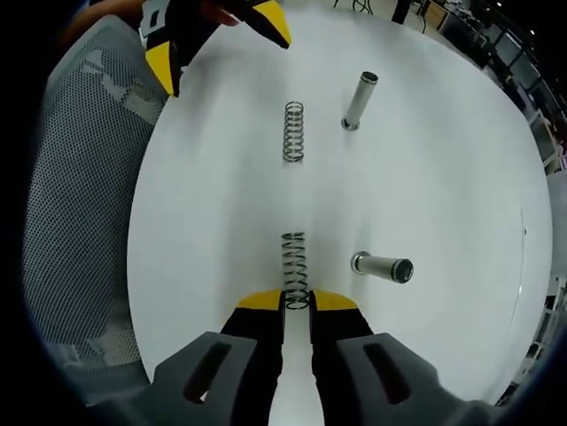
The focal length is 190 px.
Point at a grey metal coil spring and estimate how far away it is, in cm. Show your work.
Position in the image: (296, 286)
Opposite edges: (284, 271), (306, 270)
Apparent size = √((306 - 284)² + (271 - 270)²) = 22 px
Actual size ≈ 1.5 cm
Depth = focal length · actual size / apparent size = 190 · 1.5 / 22 = 13.0 cm
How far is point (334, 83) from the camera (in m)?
0.16
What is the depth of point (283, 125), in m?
0.15
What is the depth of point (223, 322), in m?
0.12
